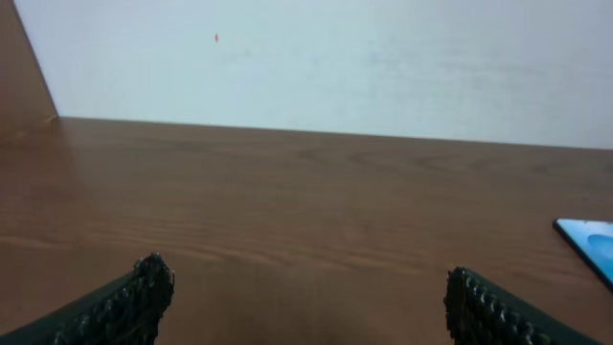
<question>Is the phone at pixel <588, 234> left or right of the robot hand?</question>
<answer>right</answer>
<question>Where along the depth axis is the phone at pixel <588, 234>, counting from the camera? No need to be exact.</question>
<answer>371mm</answer>
